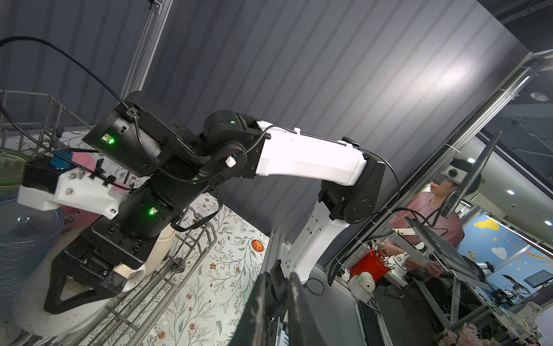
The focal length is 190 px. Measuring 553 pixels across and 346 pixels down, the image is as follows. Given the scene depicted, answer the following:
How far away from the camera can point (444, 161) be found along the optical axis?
0.631 metres

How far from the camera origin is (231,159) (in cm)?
20.8

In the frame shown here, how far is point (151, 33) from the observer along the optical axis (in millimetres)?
652

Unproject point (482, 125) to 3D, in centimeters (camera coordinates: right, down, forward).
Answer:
(62.4, -13.5, 58.7)

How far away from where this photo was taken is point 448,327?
2.384 meters

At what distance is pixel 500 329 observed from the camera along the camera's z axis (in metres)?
2.138

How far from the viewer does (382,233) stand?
2.411 feet

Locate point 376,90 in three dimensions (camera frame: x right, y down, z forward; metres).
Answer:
(0.319, -0.249, 0.622)

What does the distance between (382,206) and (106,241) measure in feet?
2.568

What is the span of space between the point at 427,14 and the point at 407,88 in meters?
0.184

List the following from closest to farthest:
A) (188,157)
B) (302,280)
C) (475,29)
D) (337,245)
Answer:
(188,157) → (302,280) → (475,29) → (337,245)

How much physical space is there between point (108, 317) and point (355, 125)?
2.475 feet

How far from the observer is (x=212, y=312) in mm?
441

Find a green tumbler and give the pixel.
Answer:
(9,167)

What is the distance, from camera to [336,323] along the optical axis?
637 mm

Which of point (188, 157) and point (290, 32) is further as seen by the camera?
point (290, 32)

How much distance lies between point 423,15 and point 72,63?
3.231 feet

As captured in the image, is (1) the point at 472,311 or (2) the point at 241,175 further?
(1) the point at 472,311
